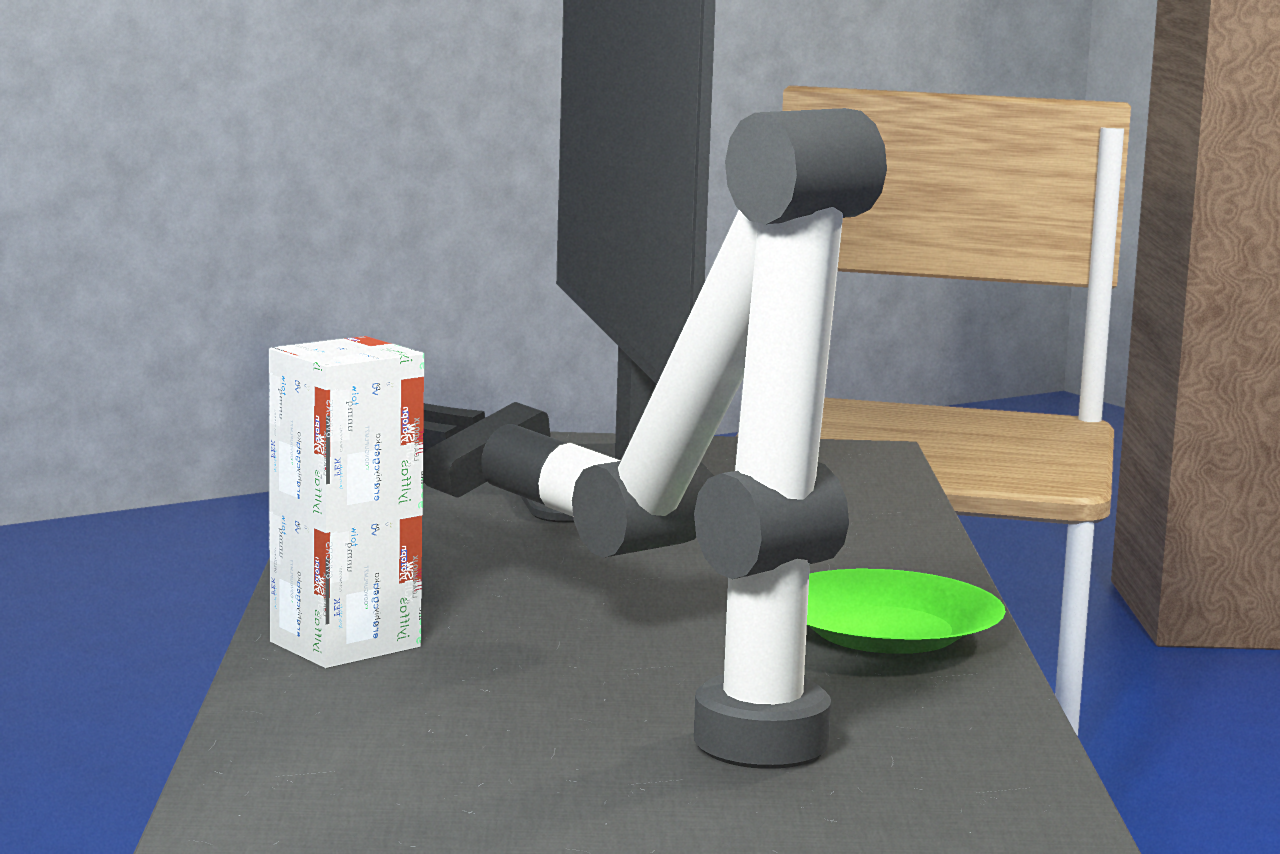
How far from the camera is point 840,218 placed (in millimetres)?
1362

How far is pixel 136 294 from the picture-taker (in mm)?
4103

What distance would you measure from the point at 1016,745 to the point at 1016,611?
2329 mm

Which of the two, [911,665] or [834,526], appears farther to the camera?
[911,665]

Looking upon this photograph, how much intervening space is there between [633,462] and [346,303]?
282.0 cm

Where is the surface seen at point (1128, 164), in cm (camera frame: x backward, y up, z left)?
(-513.3, 55.3, -102.9)

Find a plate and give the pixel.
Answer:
(896, 609)

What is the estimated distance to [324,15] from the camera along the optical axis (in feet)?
13.74

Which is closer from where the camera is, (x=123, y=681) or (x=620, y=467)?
(x=620, y=467)

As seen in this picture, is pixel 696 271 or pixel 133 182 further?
pixel 133 182

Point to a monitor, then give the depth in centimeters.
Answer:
(634, 184), 191.9 centimeters

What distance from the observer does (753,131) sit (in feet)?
4.41

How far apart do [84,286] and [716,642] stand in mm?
2621

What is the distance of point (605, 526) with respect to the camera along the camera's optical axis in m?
1.60

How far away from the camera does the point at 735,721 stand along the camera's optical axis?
1.41 meters

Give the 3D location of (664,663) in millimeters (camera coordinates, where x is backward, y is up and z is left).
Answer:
(-1598, -155, -16)

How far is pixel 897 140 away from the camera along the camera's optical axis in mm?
2982

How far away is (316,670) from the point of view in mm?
1563

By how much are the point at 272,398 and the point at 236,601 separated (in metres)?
2.17
